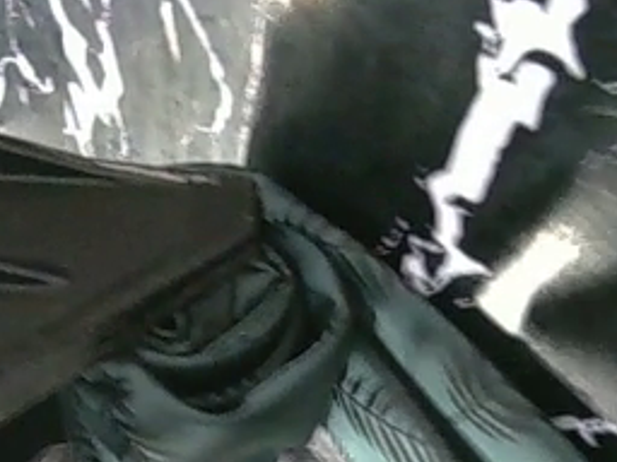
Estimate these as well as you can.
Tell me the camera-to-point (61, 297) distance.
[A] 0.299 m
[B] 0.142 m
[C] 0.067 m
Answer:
B
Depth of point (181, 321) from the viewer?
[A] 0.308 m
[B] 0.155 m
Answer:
B
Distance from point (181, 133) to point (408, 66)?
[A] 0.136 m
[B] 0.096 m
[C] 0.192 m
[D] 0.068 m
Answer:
D
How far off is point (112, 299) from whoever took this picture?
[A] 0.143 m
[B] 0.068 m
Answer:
A
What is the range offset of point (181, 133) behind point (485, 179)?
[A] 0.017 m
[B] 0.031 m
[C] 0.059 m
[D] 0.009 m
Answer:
C
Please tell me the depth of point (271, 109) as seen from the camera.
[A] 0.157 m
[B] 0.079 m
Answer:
A
